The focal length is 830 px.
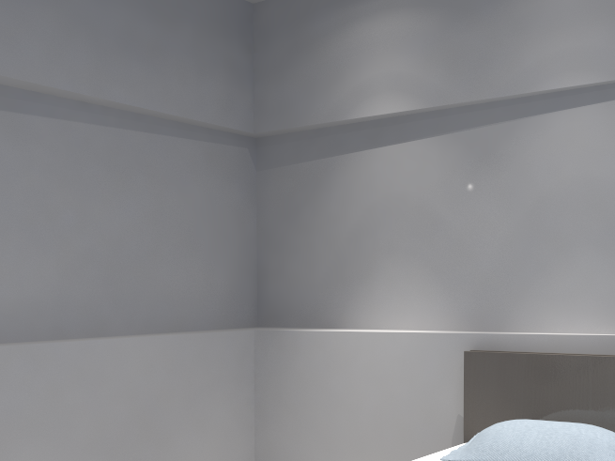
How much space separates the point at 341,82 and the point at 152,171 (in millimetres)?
1086

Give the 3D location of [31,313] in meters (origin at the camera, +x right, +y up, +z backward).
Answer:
(-1.20, -0.36, -3.69)

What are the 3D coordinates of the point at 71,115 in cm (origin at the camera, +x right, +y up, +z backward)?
(-108, 53, -391)

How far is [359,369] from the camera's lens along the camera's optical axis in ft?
13.5

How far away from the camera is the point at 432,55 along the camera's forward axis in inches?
161

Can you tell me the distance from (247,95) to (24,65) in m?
1.43

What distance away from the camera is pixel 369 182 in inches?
172

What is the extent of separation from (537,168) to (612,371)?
3.28 feet

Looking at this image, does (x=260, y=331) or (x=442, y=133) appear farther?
(x=260, y=331)

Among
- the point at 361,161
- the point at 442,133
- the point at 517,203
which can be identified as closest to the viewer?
the point at 517,203

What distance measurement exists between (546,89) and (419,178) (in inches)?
31.1

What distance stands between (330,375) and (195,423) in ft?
2.31

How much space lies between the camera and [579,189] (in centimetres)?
367

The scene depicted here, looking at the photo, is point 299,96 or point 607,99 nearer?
point 607,99

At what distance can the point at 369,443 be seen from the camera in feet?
13.3

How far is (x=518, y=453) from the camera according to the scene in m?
2.98

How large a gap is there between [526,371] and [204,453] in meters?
1.66

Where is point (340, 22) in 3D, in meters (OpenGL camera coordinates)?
(0.18, 1.11, -4.43)

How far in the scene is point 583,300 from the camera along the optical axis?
3630 millimetres

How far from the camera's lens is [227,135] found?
4.71 meters

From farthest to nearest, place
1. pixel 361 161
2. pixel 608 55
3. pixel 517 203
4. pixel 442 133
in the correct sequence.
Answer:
1. pixel 361 161
2. pixel 442 133
3. pixel 517 203
4. pixel 608 55

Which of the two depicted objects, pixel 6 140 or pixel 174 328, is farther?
pixel 174 328

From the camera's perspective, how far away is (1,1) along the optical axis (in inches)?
138
